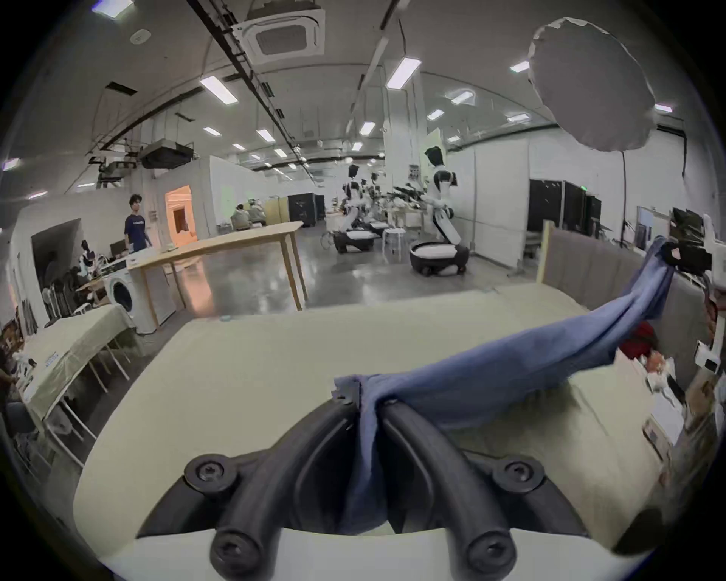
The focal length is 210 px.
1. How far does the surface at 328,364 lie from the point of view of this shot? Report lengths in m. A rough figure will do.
0.60 meters
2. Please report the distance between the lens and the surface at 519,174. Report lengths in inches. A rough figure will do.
76 inches
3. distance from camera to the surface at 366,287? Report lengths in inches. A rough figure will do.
92 inches
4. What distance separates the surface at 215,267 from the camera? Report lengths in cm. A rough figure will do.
394 centimeters
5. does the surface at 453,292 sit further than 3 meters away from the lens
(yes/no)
no
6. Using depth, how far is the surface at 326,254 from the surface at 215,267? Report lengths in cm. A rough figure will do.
253 centimeters
